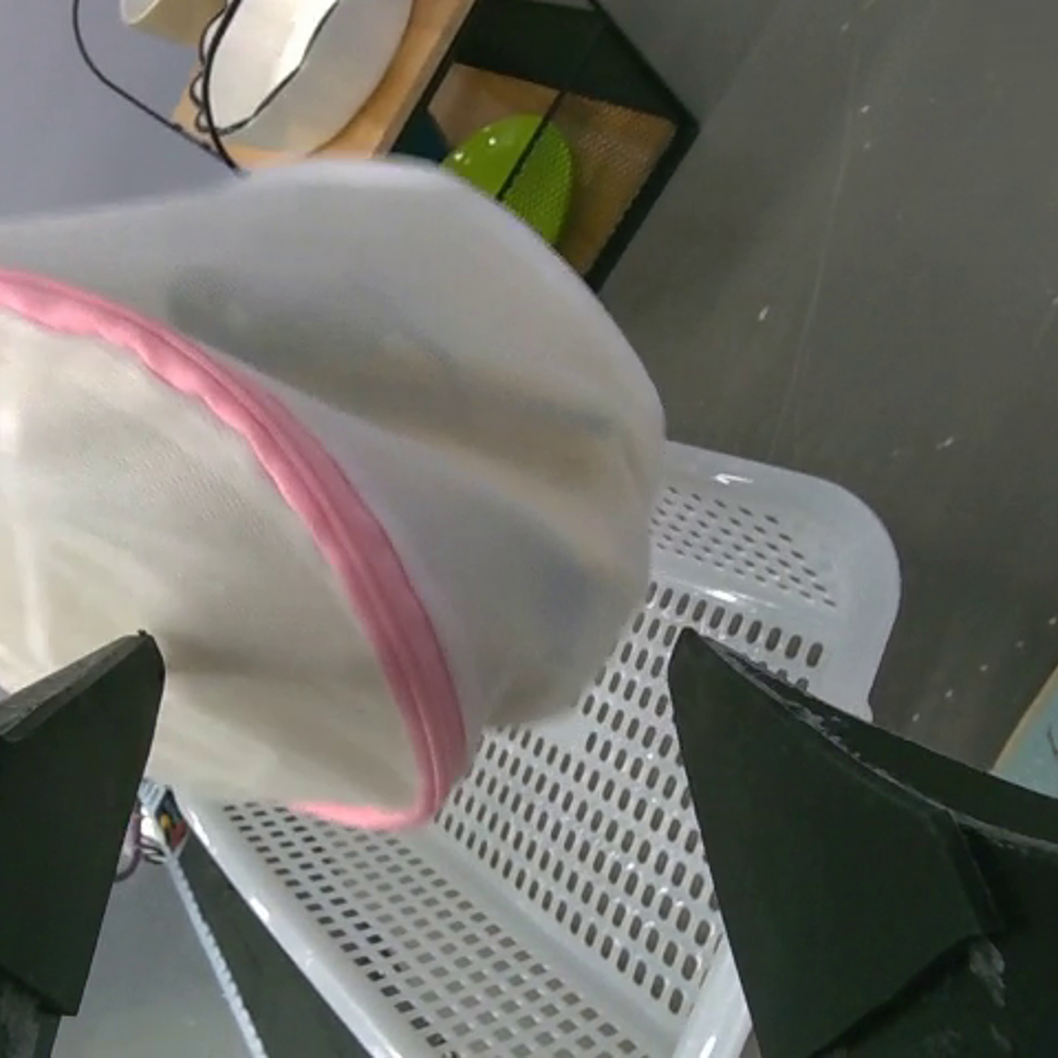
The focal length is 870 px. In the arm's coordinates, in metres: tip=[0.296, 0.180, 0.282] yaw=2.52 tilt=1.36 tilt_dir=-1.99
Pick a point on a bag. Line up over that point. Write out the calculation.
Bag: pixel (212, 472)
Going straight down, the gripper lands at: (414, 653)
Error right in the picture ~ -0.005 m
Error up in the picture ~ 0.021 m
Picture right, in the arm's axes = (cos(yaw), sin(yaw)) = (cos(2.52), sin(2.52)) = (-0.813, 0.582)
Picture up, in the arm's axes = (-sin(yaw), cos(yaw)) = (-0.582, -0.813)
Move = error right * picture right + error up * picture up = -0.005 * (-0.813, 0.582) + 0.021 * (-0.582, -0.813) = (-0.008, -0.020) m
Target = tip + move = (0.296, 0.180) + (-0.008, -0.020) = (0.288, 0.160) m
Distance to move = sqrt((-0.008)**2 + (-0.020)**2) = 0.022 m
Lined up to begin with (within 0.02 m)? 0.022 >= 0.02, so no
